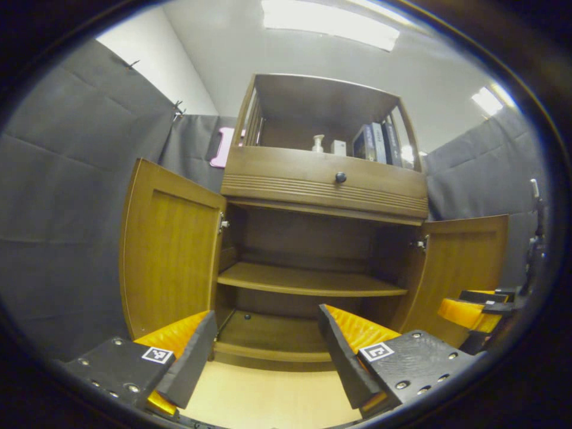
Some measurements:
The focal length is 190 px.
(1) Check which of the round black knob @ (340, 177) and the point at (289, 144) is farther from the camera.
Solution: The point at (289, 144)
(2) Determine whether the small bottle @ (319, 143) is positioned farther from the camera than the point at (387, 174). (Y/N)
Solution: Y
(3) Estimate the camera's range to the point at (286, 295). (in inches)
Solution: Roughly 30.7 inches
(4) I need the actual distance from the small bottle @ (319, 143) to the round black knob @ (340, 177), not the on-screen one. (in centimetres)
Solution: Roughly 35.0 centimetres
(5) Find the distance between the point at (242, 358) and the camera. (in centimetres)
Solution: Roughly 39.8 centimetres
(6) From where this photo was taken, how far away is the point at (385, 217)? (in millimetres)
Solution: Roughly 458 millimetres
